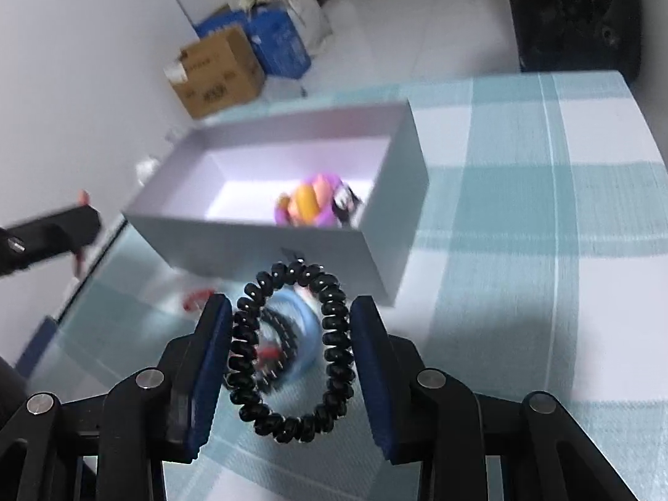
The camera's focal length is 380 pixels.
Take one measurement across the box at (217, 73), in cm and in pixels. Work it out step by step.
Actual size: about 28.6 cm
Endpoints: (177, 94), (254, 55)
Apparent size = sqrt((254 - 177)^2 + (94 - 55)^2) = 86 px
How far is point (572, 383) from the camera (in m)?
0.115
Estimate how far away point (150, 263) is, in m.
0.299
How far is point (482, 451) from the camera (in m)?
0.051
